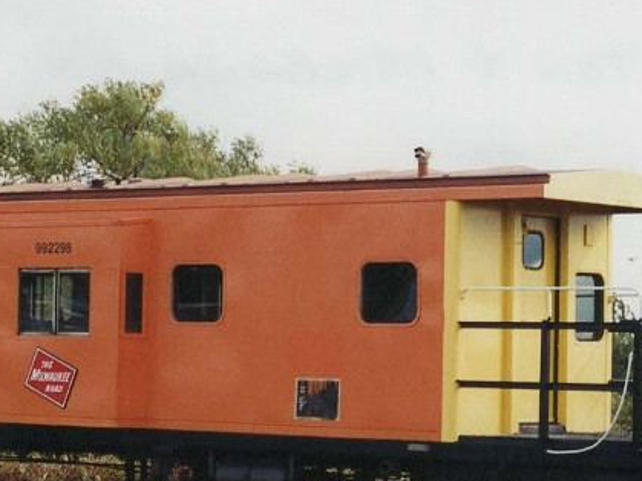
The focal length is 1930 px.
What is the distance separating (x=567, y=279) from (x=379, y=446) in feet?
7.38

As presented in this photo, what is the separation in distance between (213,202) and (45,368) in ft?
7.20

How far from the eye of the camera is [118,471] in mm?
20937

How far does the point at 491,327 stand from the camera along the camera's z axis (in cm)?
1511

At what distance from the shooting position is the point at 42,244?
17.0 metres

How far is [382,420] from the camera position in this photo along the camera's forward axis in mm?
15400

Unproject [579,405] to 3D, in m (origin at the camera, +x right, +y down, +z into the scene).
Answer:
(2.18, 1.39, 16.35)

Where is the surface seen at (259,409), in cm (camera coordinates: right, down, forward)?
(-51, 140, 1599)

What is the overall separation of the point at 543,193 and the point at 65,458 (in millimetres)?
6784

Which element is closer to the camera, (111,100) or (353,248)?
(353,248)

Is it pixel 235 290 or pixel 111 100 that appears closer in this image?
pixel 235 290

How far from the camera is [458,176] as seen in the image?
15110mm

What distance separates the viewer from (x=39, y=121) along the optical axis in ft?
102

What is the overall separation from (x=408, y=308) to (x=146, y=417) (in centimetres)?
274

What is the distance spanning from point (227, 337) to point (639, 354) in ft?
11.5

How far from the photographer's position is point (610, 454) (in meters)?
14.7

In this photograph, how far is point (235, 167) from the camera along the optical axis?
106 ft

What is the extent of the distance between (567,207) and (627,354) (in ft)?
5.84

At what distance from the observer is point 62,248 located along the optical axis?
16839 mm

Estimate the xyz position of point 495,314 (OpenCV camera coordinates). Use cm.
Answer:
(141, 60, 1570)
